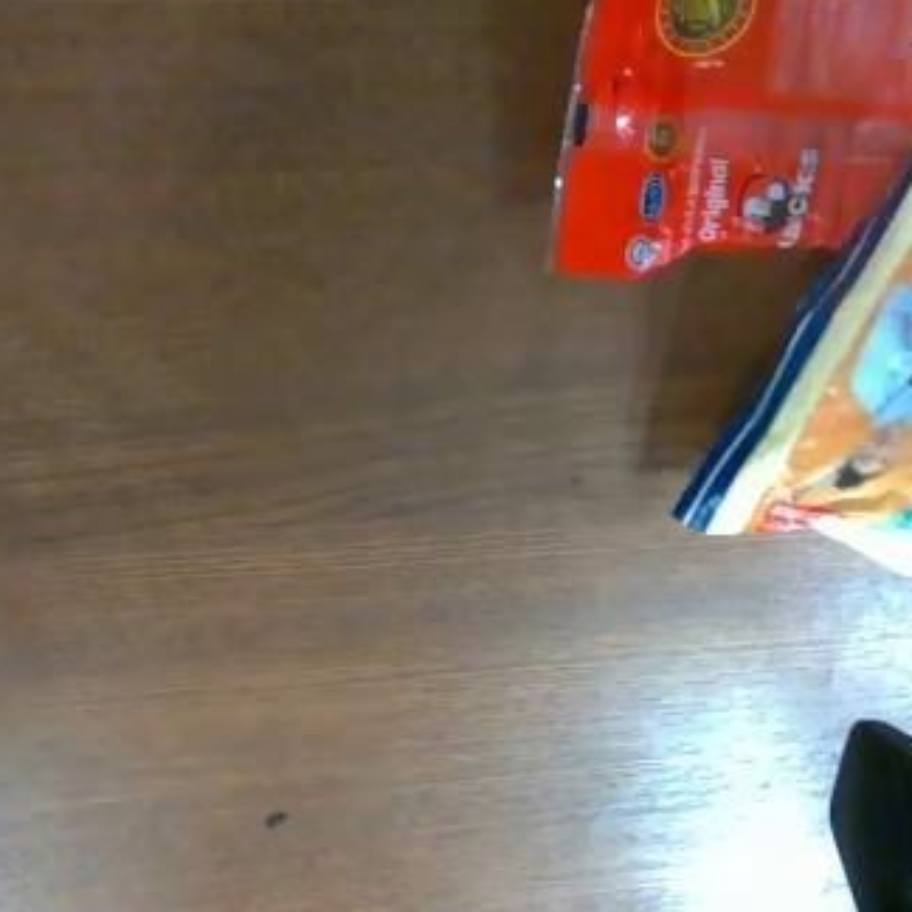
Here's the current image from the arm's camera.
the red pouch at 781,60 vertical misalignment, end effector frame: 59mm up
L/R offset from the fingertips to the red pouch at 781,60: 112mm to the right
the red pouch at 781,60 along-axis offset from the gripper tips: 216mm
